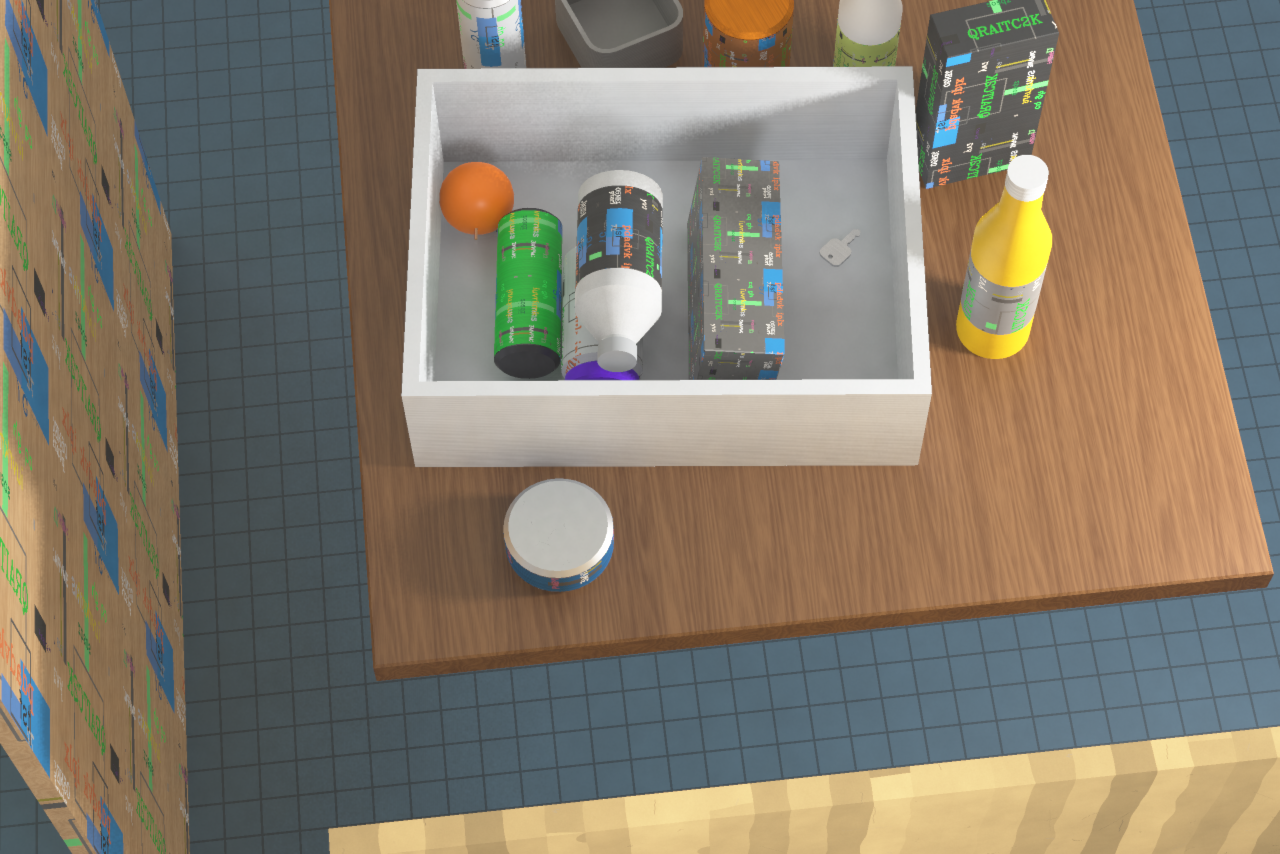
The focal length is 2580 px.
- Estimate depth: the surface at 776,503. Measure in feet.
- Around 6.7 ft.
- Estimate depth: the can seen at 558,535. Measure in feet.
- Around 6.5 ft.
- Estimate depth: the box seen at 982,88. Measure in feet.
- Around 6.7 ft.
- Estimate depth: the surface at 424,810. Measure in feet.
- Around 9.2 ft.
- Estimate depth: the bottle seen at 1006,265. Measure in feet.
- Around 6.5 ft.
- Estimate depth: the surface at 605,308. Measure in feet.
- Around 6.5 ft.
- Tell me the depth offset from the surface at 443,454 to the surface at 348,476. Measure in feet.
- Around 3.2 ft.
